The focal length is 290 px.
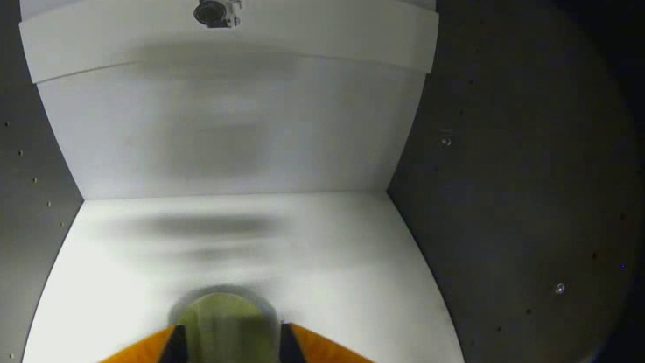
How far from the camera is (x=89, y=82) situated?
15.6 centimetres

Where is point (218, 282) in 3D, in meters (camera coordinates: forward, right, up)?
(0.186, -0.073, -0.084)

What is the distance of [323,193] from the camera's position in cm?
29.2

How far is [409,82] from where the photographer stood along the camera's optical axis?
0.771ft

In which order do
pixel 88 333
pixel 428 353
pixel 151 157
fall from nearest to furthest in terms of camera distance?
pixel 88 333 < pixel 428 353 < pixel 151 157

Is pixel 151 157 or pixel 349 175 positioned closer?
pixel 151 157

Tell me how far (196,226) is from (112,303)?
0.105 metres

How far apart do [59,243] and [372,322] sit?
28.0 cm

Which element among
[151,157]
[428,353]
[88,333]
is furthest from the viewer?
[151,157]

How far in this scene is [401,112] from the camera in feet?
0.834

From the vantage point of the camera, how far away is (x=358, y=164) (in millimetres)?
284

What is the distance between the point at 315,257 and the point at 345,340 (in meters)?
0.080

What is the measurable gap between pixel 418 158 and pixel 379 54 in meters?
0.112

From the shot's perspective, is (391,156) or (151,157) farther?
(391,156)

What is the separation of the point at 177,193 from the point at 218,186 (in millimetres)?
42

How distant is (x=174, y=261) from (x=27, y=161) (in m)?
0.161

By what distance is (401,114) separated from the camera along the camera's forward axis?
0.256 meters

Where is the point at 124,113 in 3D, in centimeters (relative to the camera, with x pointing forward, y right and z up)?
(18.4, -15.1, 6.9)

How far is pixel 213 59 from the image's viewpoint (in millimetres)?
182

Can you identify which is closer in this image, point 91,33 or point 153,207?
point 91,33

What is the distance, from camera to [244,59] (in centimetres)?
18.9

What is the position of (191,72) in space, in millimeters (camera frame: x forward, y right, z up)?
(182, -89, 96)

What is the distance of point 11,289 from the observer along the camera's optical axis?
0.095 metres
